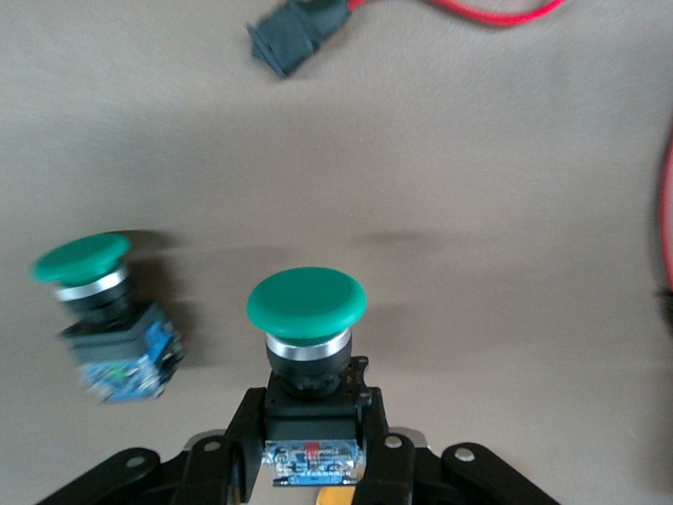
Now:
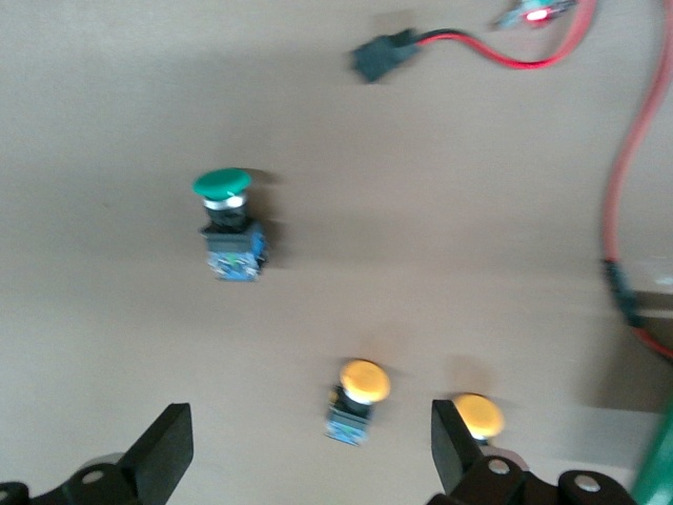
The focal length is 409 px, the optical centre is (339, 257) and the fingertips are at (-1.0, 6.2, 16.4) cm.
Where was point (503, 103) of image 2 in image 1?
[489, 85]
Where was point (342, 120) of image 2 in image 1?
[253, 141]
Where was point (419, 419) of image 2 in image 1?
out of view
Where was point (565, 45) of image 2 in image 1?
out of view
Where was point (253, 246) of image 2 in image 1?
[152, 343]
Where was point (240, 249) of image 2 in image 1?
[126, 356]
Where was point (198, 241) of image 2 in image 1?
[61, 352]
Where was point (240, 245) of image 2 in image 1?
[124, 350]
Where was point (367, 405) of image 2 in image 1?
out of view
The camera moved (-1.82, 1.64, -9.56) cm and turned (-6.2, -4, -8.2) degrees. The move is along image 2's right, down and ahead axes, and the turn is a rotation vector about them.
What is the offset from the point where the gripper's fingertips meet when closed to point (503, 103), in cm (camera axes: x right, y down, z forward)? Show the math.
Match in image 1: (489, 85)
Lens distortion: small
With the camera's turn undone = (489, 85) rotated by (6.2, 4, 8.2) degrees = (560, 52)
Shift in x = 560 − 503 = 57 px
Pixels from centre = 560 − 339 = 221 px
Depth = (focal length × move right − pixels from centre × move ahead) ÷ shift = (409 × (-1.82) − 221 × (-9.56)) ÷ 57 = (-744.38 − (-2112.76)) ÷ 57 = 1368.38 ÷ 57 = 24.0 cm
Right of the camera = (x − centre x) × depth ÷ focal length = (503 − 339) × 24.0 ÷ 409 = 9.6 cm
Down from the camera = (y − centre y) × depth ÷ focal length = (103 − 257) × 24.0 ÷ 409 = -9.0 cm
From the fingertips = (right, down, depth) − fingertips = (9.6, -9.0, 24.0) − (-1.0, 6.2, 16.4) = (10.6, -15.2, 7.6) cm
Between the fingers? no
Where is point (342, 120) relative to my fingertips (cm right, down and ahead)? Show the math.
Match in image 1: (253, 141)
Lens distortion: small
With the camera's turn undone = (253, 141) rotated by (6.2, 4, 8.2) degrees = (301, 84)
Shift in x = 301 − 342 = -41 px
Pixels from centre = 301 − 339 = -38 px
Depth = (focal length × move right − pixels from centre × move ahead) ÷ shift = (409 × (-1.82) − (-38) × (-9.56)) ÷ (-41) = (-744.38 − 363.28) ÷ (-41) = -1107.66 ÷ (-41) = 27.0 cm
Right of the camera = (x − centre x) × depth ÷ focal length = (342 − 339) × 27.0 ÷ 409 = 0.2 cm
Down from the camera = (y − centre y) × depth ÷ focal length = (120 − 257) × 27.0 ÷ 409 = -9.0 cm
From the fingertips = (right, down, depth) − fingertips = (0.2, -9.0, 27.0) − (-1.0, 6.2, 16.4) = (1.2, -15.2, 10.6) cm
Between the fingers? no
